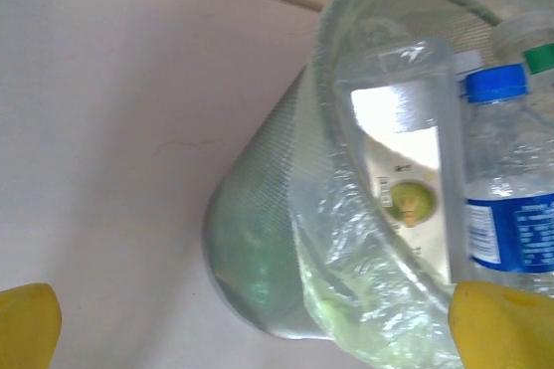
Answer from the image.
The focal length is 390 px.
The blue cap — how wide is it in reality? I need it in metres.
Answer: The blue cap: about 0.019 metres.
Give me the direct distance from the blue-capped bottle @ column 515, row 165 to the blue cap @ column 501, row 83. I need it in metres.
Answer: Roughly 0.047 metres in a straight line.
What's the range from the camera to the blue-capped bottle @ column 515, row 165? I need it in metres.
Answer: Somewhere near 0.210 metres.
